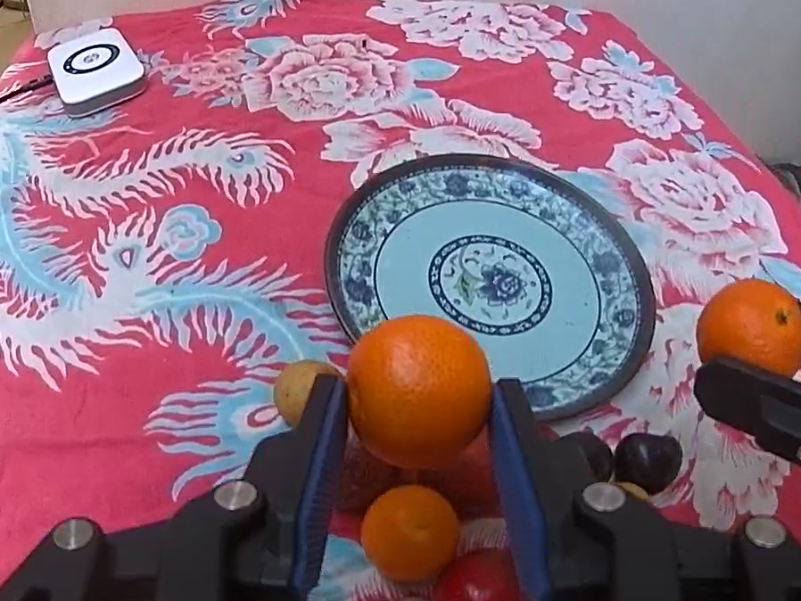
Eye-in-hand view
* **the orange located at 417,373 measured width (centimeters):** 3.0
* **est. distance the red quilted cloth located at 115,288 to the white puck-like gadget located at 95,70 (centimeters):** 17.9
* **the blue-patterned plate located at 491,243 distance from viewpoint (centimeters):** 26.0
